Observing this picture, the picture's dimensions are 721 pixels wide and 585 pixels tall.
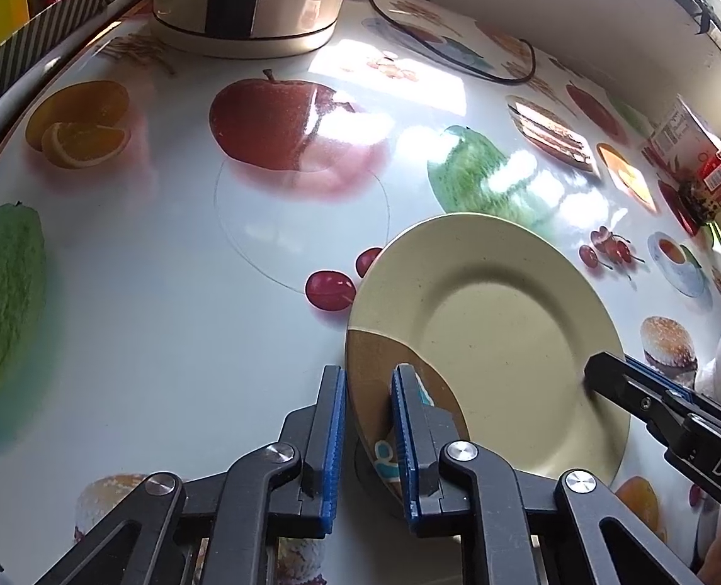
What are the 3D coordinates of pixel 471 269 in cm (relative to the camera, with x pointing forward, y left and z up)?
(16.0, -4.7, 1.0)

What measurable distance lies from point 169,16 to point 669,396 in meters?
0.34

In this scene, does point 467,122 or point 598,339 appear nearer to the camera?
point 598,339

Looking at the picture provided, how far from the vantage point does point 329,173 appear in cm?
18.3

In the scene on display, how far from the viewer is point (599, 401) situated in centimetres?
15.2

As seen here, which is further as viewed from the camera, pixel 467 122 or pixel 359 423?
pixel 467 122

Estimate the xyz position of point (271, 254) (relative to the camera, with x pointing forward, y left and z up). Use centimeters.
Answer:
(15.5, 3.7, 1.5)

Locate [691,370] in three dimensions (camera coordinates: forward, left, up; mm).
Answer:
(214, -255, -63)

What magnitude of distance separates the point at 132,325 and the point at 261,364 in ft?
0.17

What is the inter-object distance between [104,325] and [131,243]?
3.6 cm

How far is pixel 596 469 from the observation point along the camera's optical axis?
134 millimetres

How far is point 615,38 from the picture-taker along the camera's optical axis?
374mm

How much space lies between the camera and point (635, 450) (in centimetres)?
16.6

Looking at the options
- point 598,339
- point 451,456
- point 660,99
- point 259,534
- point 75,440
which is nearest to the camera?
point 259,534

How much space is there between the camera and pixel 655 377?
0.14 m

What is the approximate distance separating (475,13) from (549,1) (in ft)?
0.35

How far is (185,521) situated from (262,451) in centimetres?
2.4

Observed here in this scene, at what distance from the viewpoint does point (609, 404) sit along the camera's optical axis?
0.494 ft

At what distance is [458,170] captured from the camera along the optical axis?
214mm

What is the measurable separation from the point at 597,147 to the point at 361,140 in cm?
26.1

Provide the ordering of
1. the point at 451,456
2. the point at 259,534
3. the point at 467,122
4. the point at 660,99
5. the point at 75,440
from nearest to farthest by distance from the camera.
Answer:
the point at 259,534
the point at 451,456
the point at 75,440
the point at 467,122
the point at 660,99

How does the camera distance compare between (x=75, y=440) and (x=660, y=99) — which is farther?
(x=660, y=99)

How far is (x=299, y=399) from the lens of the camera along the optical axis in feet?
0.44
